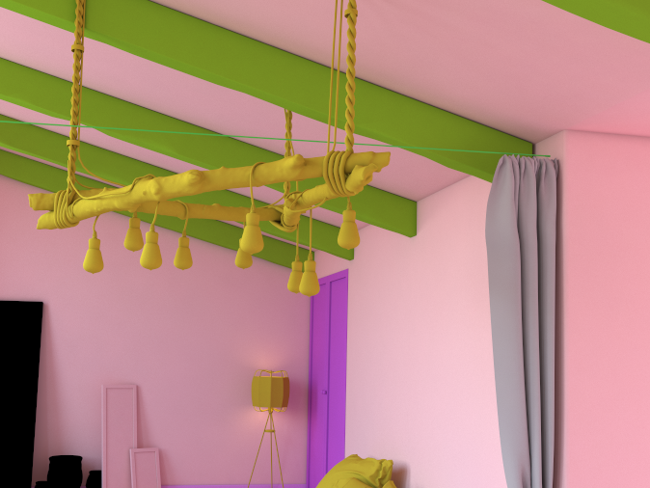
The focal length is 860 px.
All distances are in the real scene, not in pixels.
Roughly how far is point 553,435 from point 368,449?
3.54 meters

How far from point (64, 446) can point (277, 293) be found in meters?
3.05

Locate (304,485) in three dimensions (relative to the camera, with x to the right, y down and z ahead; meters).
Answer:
(-0.25, 2.92, 10.20)

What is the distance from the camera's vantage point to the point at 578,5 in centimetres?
305

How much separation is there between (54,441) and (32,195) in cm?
597

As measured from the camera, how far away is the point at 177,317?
1010cm

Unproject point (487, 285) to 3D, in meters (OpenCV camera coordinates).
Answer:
(1.07, 0.28, 5.66)

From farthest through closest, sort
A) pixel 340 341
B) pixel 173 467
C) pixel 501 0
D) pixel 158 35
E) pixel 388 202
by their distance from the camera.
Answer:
1. pixel 173 467
2. pixel 340 341
3. pixel 388 202
4. pixel 158 35
5. pixel 501 0

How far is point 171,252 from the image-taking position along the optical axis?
10179 millimetres

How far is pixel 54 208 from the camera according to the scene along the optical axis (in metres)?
4.37

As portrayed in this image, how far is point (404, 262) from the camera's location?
23.8 ft

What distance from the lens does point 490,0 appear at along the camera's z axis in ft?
12.2

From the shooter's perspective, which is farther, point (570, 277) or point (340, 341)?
point (340, 341)

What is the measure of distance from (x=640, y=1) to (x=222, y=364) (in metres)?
7.85

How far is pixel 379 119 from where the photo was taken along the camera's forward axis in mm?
4905

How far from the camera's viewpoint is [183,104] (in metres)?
6.27

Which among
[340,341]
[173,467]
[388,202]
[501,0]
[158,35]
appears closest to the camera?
[501,0]

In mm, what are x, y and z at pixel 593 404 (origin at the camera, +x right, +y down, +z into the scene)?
(1461, 874, 4656)

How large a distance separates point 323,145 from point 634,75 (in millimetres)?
2686

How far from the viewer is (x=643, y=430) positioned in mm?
4713

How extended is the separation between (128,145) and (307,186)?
79.4 inches
